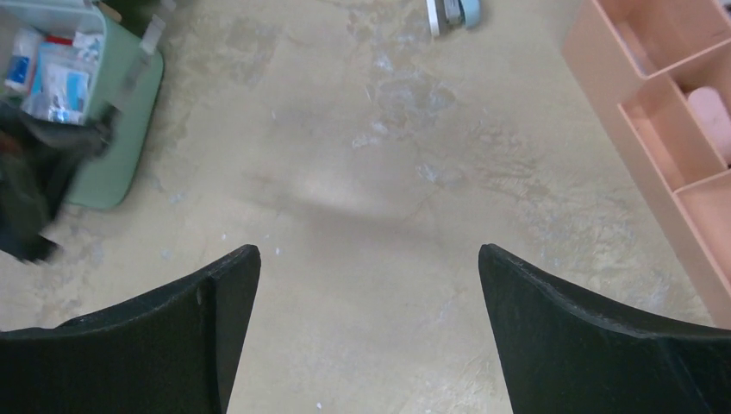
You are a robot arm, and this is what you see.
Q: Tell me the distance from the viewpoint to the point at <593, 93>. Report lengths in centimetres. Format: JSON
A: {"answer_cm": 33.5}
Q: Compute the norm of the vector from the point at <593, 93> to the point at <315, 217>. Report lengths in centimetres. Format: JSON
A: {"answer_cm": 29.3}
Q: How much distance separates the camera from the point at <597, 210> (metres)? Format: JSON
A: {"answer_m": 0.335}
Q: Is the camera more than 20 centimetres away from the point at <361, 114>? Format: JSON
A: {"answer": true}
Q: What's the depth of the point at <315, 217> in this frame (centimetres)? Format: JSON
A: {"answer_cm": 40.6}
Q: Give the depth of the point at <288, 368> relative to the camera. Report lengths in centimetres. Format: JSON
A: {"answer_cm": 39.5}
